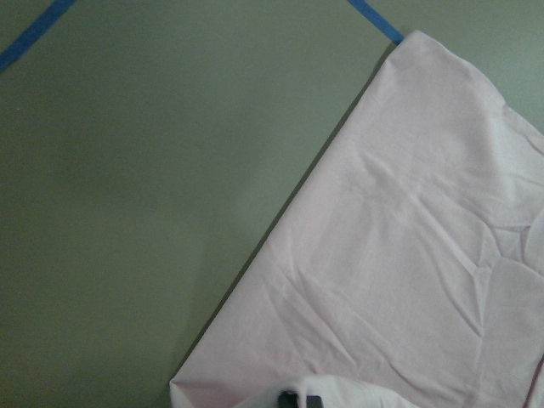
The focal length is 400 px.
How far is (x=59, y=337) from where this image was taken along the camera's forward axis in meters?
0.241

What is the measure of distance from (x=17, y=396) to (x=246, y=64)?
25.4 centimetres

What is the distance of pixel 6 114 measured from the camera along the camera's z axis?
240 mm

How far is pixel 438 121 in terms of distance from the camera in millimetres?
301

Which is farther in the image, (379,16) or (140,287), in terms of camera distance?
(379,16)

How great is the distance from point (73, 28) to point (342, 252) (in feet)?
0.758

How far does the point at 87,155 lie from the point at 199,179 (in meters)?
0.071

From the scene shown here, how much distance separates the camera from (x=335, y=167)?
28.2 cm

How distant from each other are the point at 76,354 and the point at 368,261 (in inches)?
7.87

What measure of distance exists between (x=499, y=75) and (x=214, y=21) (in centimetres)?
22.7

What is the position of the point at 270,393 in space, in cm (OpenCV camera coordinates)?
(-0.1, 8.1, 17.2)

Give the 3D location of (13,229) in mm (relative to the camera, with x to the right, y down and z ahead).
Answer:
(-157, 14, 238)

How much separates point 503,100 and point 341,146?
145 mm

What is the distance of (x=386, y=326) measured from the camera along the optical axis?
283 mm

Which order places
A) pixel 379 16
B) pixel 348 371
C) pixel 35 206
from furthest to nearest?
1. pixel 379 16
2. pixel 348 371
3. pixel 35 206

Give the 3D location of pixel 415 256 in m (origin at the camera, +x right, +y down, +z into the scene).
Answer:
(0.105, 0.037, 0.291)

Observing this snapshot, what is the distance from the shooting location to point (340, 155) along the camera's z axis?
0.283 m

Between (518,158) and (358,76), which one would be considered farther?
(518,158)

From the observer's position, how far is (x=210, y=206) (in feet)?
0.864

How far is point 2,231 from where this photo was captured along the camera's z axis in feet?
0.777

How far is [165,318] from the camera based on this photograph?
0.254 meters

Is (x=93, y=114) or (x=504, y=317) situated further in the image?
(x=504, y=317)

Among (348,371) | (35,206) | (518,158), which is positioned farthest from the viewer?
(518,158)
